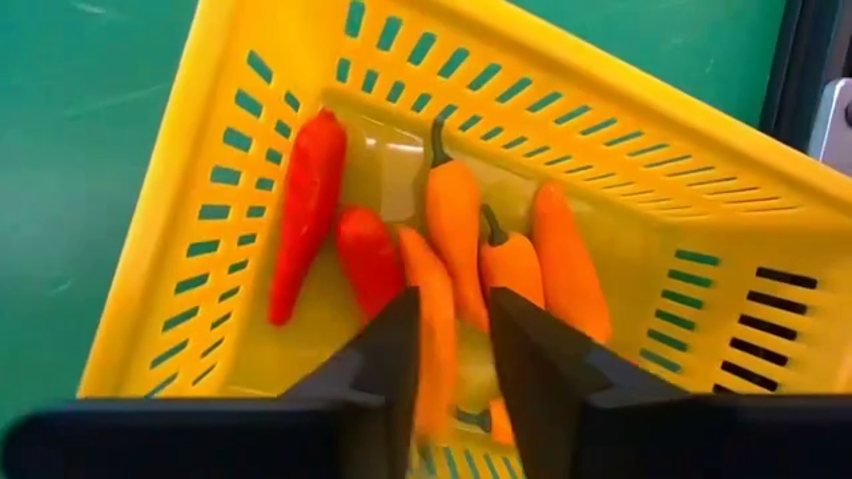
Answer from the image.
Input: How far is the blurred orange stick from the end of the gripper fingers? Answer absent if you can't see it.
Output: 1.0 centimeters
